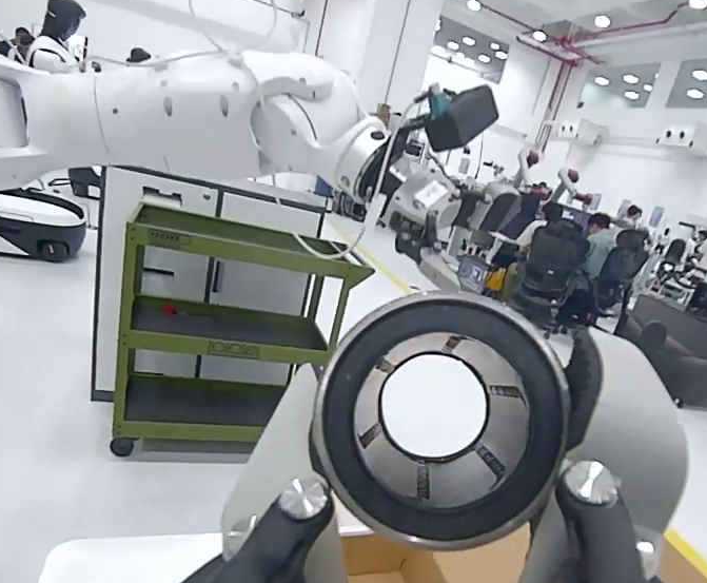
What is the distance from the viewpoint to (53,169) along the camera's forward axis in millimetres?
507

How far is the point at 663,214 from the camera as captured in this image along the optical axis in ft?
17.344

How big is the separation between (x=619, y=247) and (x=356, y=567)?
3.296 metres

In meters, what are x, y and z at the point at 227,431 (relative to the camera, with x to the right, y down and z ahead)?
(-0.413, 0.447, 1.647)

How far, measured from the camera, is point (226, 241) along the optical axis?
1443 mm

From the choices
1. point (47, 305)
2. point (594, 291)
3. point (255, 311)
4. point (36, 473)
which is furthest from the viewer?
point (594, 291)

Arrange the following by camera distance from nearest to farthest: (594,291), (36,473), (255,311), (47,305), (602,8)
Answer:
(36,473) < (255,311) < (47,305) < (594,291) < (602,8)

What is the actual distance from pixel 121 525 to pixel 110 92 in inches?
49.25

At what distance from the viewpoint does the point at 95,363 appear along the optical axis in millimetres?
1903

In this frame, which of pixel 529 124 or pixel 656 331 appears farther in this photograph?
pixel 529 124

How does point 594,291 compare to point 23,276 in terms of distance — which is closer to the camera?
point 23,276

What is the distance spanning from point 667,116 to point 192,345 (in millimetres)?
6213

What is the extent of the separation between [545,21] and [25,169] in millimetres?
7231

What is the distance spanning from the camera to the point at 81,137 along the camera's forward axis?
1.629 ft

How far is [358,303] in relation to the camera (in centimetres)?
325.0

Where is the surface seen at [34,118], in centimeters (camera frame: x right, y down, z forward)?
(-27.4, -14.8, 48.6)

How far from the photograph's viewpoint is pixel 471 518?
0.098m

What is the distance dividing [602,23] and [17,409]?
6923 mm

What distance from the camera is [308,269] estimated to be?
1495mm

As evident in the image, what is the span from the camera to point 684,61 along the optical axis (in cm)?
555.4

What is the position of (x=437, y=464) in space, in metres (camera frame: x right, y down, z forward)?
(0.017, 0.037, 0.104)

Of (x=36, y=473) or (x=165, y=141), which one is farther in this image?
(x=36, y=473)

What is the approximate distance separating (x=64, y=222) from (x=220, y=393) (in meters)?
1.902
